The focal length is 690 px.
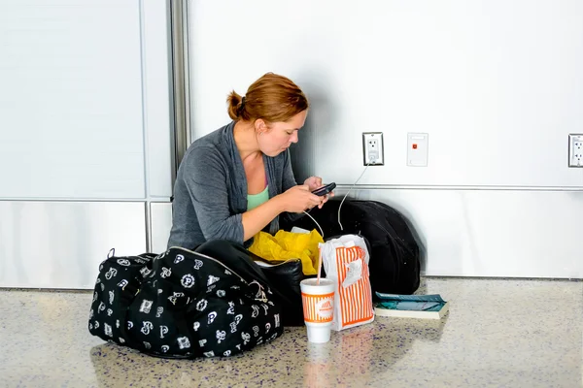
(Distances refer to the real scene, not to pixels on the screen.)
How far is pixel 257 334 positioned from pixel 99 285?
0.46 meters

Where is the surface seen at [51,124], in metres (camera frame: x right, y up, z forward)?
(-0.90, 0.26, 2.61)

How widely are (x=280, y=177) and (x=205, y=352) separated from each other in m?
0.82

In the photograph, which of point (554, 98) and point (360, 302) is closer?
point (360, 302)

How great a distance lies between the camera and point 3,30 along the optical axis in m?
2.58

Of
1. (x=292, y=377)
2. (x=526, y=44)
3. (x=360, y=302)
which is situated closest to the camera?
(x=292, y=377)

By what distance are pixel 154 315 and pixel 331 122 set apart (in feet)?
3.85

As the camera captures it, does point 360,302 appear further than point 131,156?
No

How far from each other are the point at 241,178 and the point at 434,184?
31.5 inches

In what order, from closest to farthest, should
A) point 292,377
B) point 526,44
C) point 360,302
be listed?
point 292,377, point 360,302, point 526,44

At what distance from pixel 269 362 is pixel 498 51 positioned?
1475mm

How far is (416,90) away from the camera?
2.60m

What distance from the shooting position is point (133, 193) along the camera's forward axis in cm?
262

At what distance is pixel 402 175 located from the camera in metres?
2.64

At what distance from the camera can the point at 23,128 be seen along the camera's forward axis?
2619mm

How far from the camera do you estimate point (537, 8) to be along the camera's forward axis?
251 centimetres

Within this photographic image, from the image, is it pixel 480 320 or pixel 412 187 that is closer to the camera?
pixel 480 320

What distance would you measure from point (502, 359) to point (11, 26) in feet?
6.77

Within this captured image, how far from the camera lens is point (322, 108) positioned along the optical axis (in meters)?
2.64

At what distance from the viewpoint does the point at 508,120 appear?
2574 mm

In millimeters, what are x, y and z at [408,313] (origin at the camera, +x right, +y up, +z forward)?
(367, -377, 2170)

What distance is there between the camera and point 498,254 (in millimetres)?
2621

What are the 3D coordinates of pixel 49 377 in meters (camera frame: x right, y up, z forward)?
(-0.61, -0.46, 1.73)
